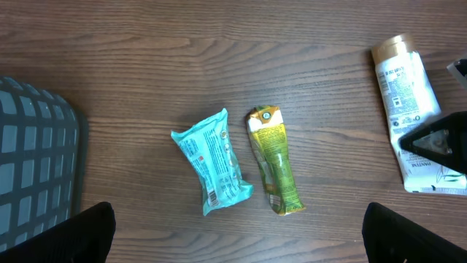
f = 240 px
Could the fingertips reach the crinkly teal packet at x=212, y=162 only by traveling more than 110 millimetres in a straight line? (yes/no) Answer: yes
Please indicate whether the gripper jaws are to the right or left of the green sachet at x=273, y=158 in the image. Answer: left
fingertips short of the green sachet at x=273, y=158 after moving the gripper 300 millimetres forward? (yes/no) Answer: no
